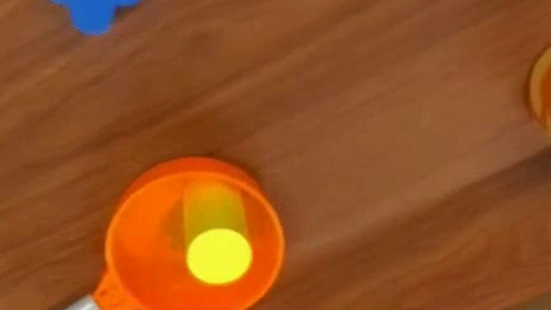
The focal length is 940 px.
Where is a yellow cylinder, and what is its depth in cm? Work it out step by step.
Pixel: (214, 205)
Edge pixels: (214, 182), (220, 285)
Apparent span = √((220 - 214)² + (285 - 182)²) = 103 px
Actual span ≈ 5.3 cm
Depth = focal length · actual span / apparent span = 940 · 5.3 / 103 = 48.4 cm
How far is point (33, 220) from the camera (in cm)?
49.6
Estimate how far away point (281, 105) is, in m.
0.468
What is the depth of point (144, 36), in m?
0.443
